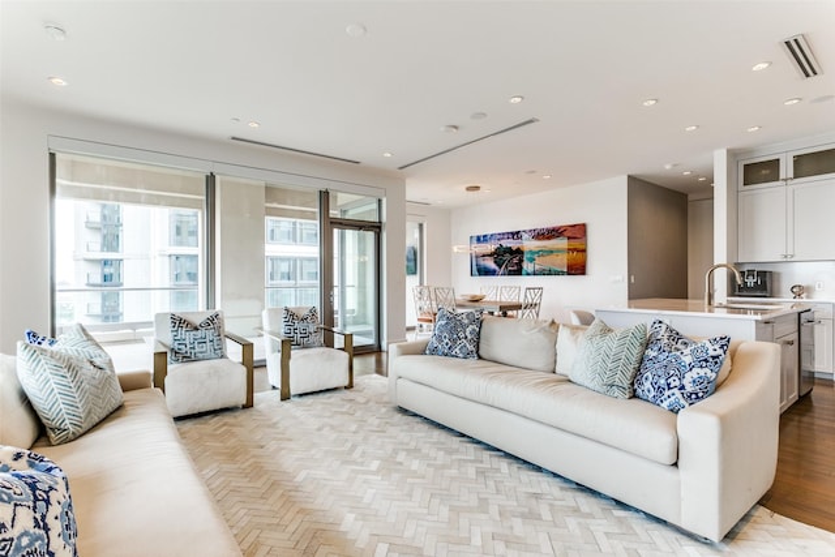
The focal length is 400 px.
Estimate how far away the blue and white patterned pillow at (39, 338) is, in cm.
221.4
